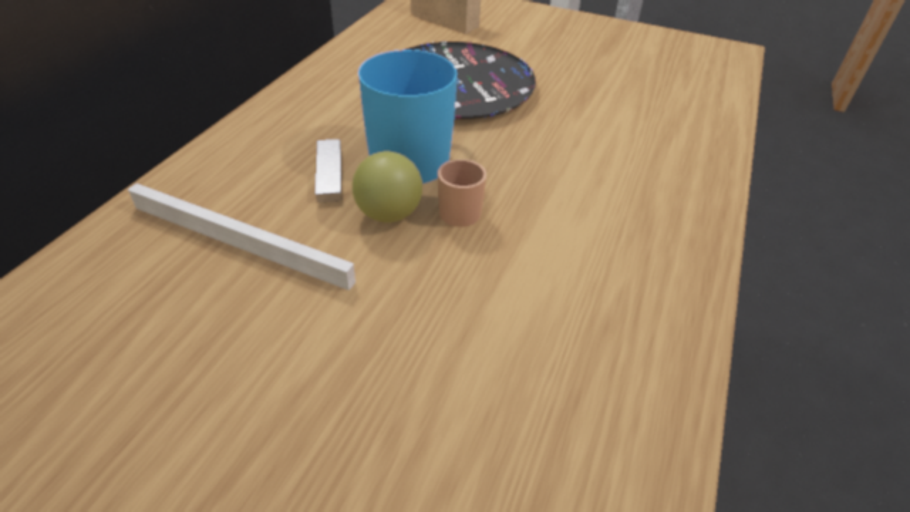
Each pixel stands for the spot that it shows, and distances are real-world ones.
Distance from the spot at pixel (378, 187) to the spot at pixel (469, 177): 10 cm
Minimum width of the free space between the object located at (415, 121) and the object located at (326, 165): 3 cm
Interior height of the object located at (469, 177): 5 cm
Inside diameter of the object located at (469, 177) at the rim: 4 cm
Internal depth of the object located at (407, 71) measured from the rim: 10 cm
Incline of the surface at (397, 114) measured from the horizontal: 89 deg
